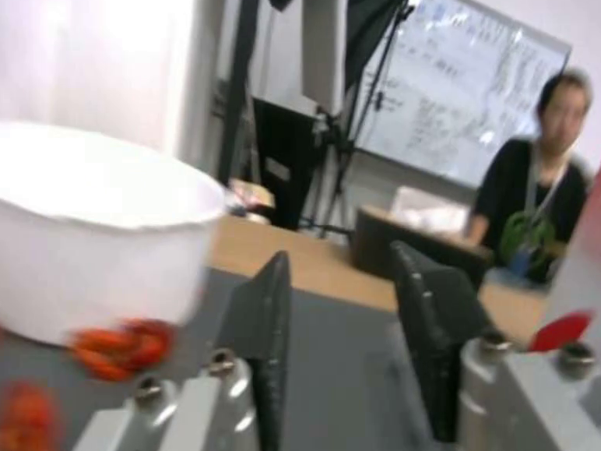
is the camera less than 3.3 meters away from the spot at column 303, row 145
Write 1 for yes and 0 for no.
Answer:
1
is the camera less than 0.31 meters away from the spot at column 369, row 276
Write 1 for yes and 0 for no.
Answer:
0
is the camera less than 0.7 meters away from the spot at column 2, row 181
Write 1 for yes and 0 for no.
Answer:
1
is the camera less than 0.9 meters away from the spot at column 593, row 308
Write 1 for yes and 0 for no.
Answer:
1
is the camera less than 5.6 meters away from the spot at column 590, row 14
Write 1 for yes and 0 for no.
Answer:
1
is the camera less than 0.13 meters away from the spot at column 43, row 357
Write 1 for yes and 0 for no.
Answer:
0
